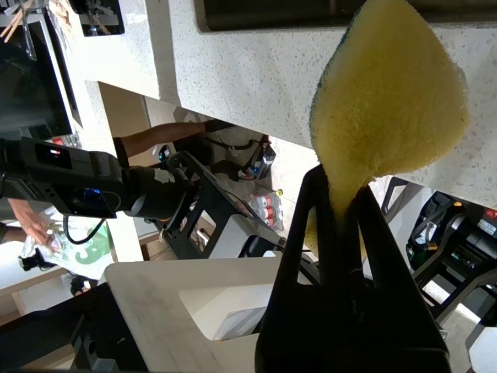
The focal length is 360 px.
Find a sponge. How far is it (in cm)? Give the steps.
Pixel: (386, 99)
Endpoints: (311, 139), (445, 51)
Size in pixels = √((445 − 311)² + (139 − 51)²) = 160 px
Actual size ≈ 5.0 cm
Distance from the camera = focal length × actual size / size in pixels = 360 × 5.0 / 160 = 11.2 cm
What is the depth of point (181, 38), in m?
0.459
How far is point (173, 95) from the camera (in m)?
0.529
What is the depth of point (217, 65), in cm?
40.5
